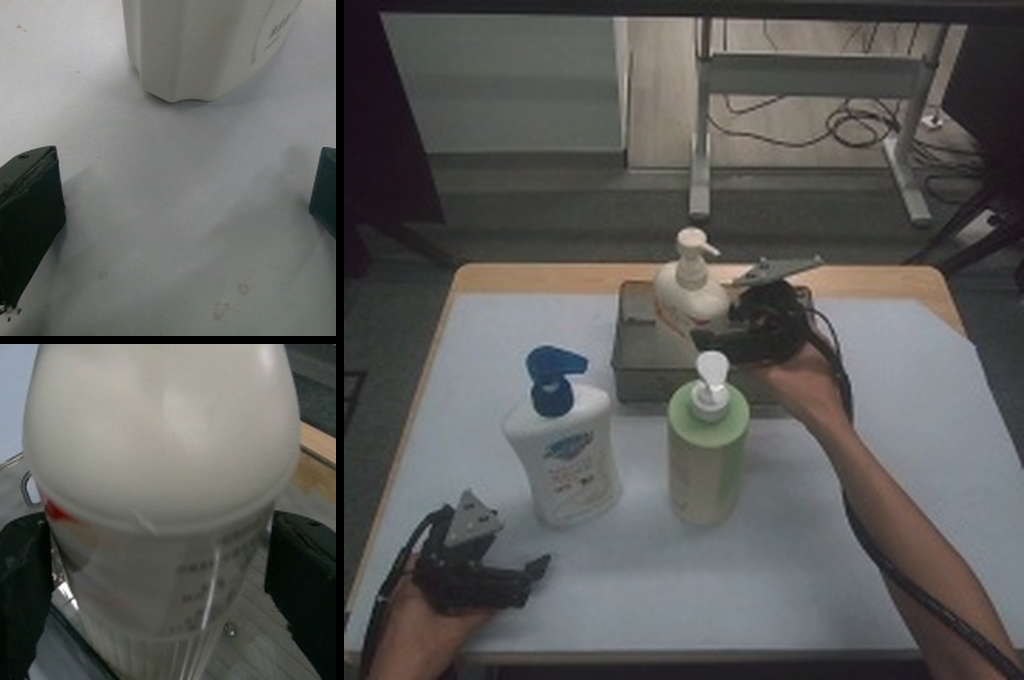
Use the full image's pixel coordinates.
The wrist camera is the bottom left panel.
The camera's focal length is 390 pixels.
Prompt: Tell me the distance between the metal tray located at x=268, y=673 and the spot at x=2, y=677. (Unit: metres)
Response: about 0.177 m

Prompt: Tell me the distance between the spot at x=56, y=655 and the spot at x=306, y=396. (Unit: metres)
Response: about 1.418 m

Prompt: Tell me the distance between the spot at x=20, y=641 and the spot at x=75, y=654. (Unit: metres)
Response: about 0.152 m

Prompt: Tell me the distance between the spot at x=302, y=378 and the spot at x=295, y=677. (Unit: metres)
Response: about 1.465 m

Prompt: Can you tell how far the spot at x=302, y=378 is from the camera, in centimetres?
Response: about 149.2 cm

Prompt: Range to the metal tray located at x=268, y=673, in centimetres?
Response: about 21.4 cm

